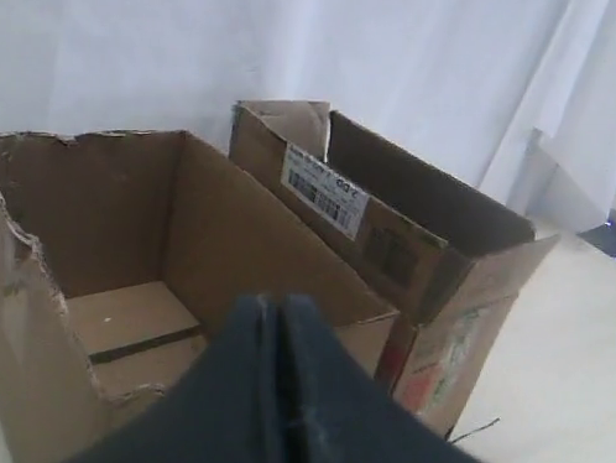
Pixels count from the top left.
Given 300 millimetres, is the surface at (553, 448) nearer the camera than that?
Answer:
No
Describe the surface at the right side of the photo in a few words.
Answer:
a plain, white or pale surface
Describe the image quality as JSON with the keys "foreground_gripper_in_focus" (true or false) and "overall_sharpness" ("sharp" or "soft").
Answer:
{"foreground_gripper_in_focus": false, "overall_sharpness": "soft"}
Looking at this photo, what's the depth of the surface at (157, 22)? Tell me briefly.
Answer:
Maybe 600 millimetres.
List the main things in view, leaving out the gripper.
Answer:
two open cardboard boxes, white sheeting
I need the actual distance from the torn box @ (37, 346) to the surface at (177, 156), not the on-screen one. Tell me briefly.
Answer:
~289 millimetres
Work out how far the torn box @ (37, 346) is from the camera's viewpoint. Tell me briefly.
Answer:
About 393 millimetres from the camera.
